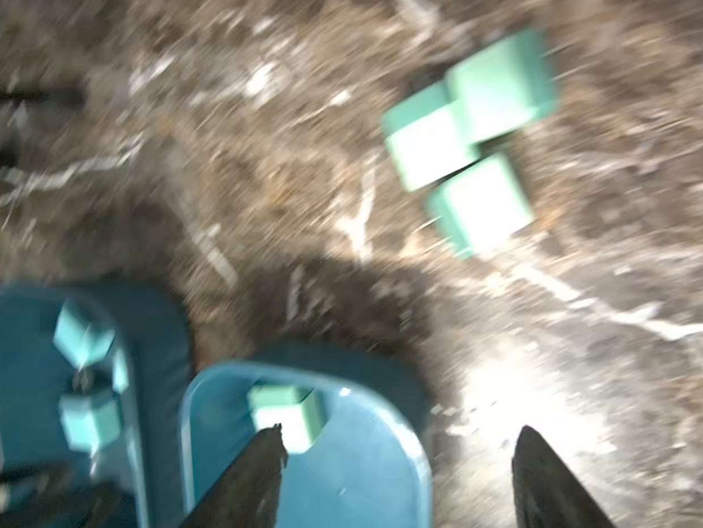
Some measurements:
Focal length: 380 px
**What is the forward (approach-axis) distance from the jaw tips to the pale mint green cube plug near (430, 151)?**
145 mm.

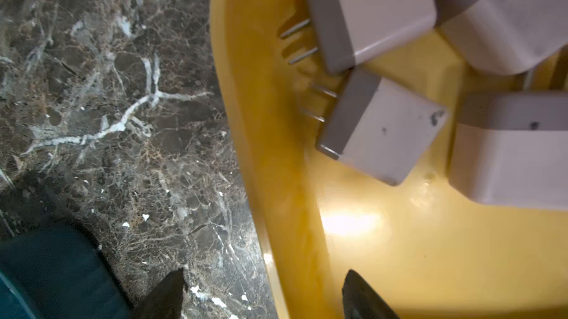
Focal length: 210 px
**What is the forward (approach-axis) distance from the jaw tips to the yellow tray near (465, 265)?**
26 mm.

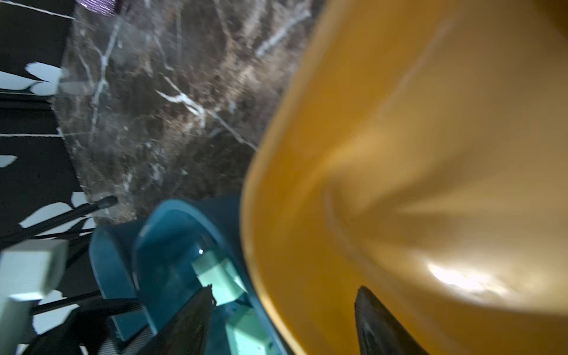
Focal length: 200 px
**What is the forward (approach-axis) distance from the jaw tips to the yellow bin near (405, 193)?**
30 mm.

